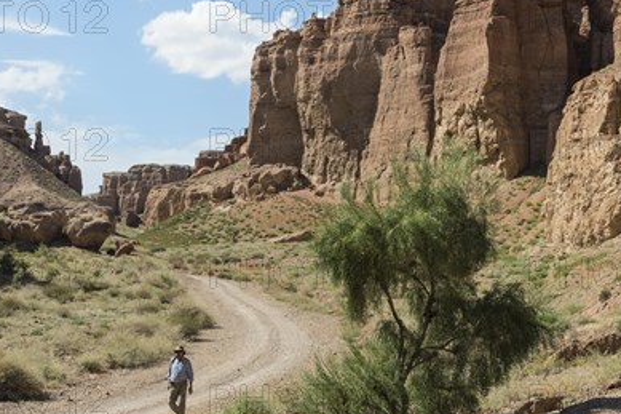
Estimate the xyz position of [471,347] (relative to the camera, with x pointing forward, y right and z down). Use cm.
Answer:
(1318, 260, 227)

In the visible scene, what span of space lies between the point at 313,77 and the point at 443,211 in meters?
63.4

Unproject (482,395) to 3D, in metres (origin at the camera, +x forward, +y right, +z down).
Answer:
(13.20, 2.79, 3.04)

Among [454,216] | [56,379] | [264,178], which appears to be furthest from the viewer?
[264,178]

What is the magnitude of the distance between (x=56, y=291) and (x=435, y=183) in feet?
88.1

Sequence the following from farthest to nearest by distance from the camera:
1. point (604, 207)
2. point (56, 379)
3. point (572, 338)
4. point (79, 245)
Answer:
point (79, 245) > point (604, 207) > point (56, 379) > point (572, 338)

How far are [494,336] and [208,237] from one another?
64487mm

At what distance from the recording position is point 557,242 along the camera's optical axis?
34845mm

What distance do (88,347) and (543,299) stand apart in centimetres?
1655

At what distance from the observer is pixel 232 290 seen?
46013 mm

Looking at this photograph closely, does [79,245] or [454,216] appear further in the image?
[79,245]

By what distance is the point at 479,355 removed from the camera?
43.1 ft

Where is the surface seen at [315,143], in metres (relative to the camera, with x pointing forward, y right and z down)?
(74.84, 0.46, -5.82)

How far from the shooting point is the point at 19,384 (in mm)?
20626

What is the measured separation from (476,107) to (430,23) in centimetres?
1760

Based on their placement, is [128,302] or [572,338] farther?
[128,302]

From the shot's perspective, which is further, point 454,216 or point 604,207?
point 604,207

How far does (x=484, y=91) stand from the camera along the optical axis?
52452 millimetres

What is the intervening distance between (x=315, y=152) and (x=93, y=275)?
35065mm

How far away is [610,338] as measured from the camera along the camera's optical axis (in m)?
15.8

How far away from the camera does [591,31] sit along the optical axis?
53387 millimetres

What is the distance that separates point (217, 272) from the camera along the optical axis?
54866 mm

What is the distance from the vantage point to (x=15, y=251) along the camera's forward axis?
4806 centimetres
